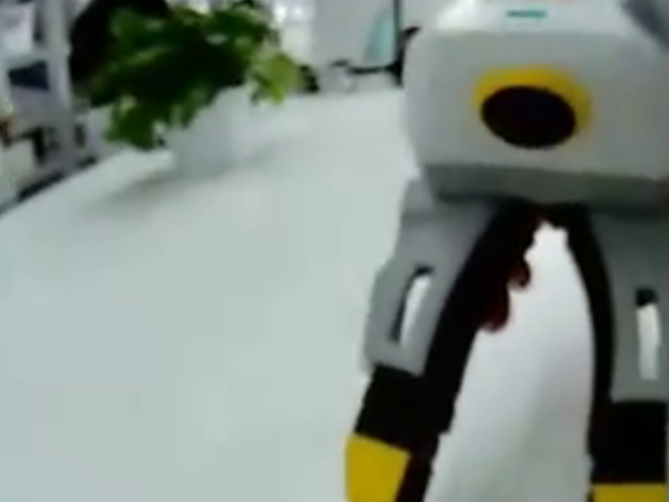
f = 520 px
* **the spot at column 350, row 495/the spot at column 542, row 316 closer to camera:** The spot at column 350, row 495
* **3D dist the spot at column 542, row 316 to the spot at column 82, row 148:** 2615 mm
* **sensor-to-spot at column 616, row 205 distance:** 138 mm
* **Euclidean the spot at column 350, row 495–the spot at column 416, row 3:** 5524 mm
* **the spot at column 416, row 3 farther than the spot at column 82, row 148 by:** 2534 mm
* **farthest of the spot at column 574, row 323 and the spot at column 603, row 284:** The spot at column 574, row 323
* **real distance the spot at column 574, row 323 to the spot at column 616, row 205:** 175 mm
